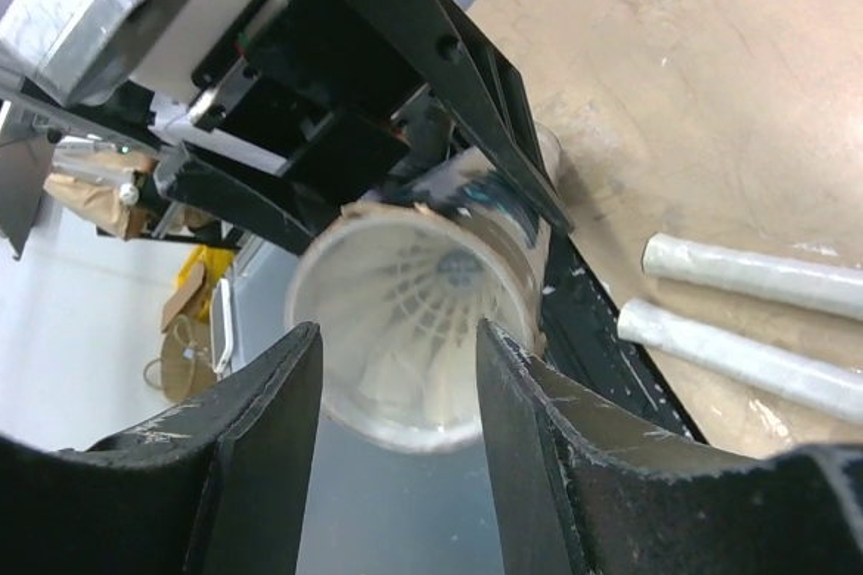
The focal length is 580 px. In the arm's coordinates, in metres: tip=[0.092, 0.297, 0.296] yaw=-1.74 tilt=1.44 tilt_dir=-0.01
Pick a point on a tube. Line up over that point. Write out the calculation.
Tube: at (822, 387)
Where the gripper would land: (797, 456)
Gap right in the picture: about 0.027 m
Gap up in the picture: about 0.029 m
Picture right, in the arm's axes = (cos(yaw), sin(yaw)) = (cos(-1.74), sin(-1.74)) = (-0.168, -0.986)
Picture up, in the arm's axes = (-sin(yaw), cos(yaw)) = (0.986, -0.168)
Move = gap right * picture right + gap up * picture up = 0.027 * (-0.168, -0.986) + 0.029 * (0.986, -0.168) = (0.024, -0.031) m
Target = tip + move = (0.092, 0.297) + (0.024, -0.031) = (0.116, 0.266) m
Distance to move = sqrt(0.024^2 + (-0.031)^2) = 0.039 m
Already lined up (within 0.02 m)? 0.039 >= 0.02, so no
